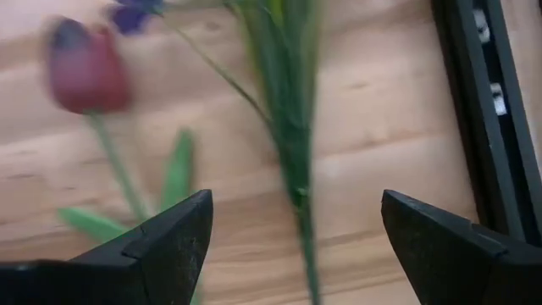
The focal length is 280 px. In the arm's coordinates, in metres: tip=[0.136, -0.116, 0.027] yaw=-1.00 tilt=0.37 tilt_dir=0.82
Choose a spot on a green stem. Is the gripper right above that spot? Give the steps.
Green stem: pixel (292, 170)
Going straight down, the gripper lands at: (302, 188)
Gap right in the image ≈ -0.005 m
Gap up in the image ≈ 0.009 m
Image right, in the arm's axes = (cos(yaw), sin(yaw)) = (cos(-1.00), sin(-1.00)) = (0.540, -0.841)
Image up, in the arm's axes = (-sin(yaw), cos(yaw)) = (0.841, 0.540)
Move = gap right × image right + gap up × image up = -0.005 × (0.540, -0.841) + 0.009 × (0.841, 0.540) = (0.005, 0.009) m
New position = tip + move = (0.136, -0.116) + (0.005, 0.009) = (0.141, -0.107) m
Length of the move = √(0.005² + 0.009²) = 0.010 m
Lined up (within 0.02 m)? 0.010 < 0.02, so yes
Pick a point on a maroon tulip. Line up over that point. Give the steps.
Maroon tulip: pixel (85, 71)
Going straight down, the gripper lands at: (302, 188)
Gap right in the image ≈ -0.107 m
Gap up in the image ≈ 0.058 m
Image right, in the arm's axes = (cos(yaw), sin(yaw)) = (cos(-1.00), sin(-1.00)) = (0.540, -0.841)
Image up, in the arm's axes = (-sin(yaw), cos(yaw)) = (0.841, 0.540)
Move = gap right × image right + gap up × image up = -0.107 × (0.540, -0.841) + 0.058 × (0.841, 0.540) = (-0.009, 0.121) m
New position = tip + move = (0.136, -0.116) + (-0.009, 0.121) = (0.127, 0.005) m
Length of the move = √((-0.009)² + 0.121²) = 0.121 m
Lined up before moving (within 0.02 m)? 0.121 ≥ 0.02, so no
